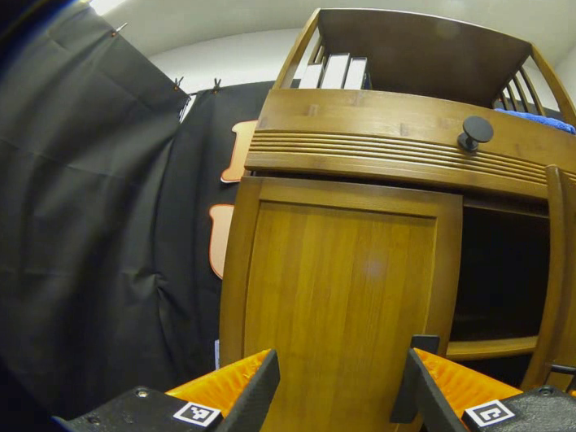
the depth at pixel (442,351)?

about 22.0cm

Give me the depth of the blue cloth located at (542,120).

about 25.0cm

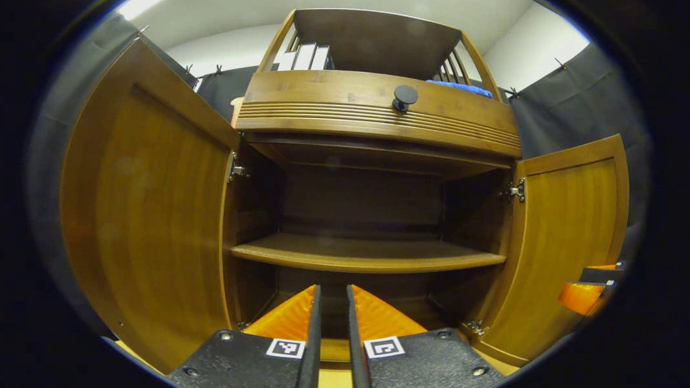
the depth at pixel (505,201)?

about 34.2cm

Give me the depth of the wooden shoe cabinet located at (375,114).

about 29.5cm

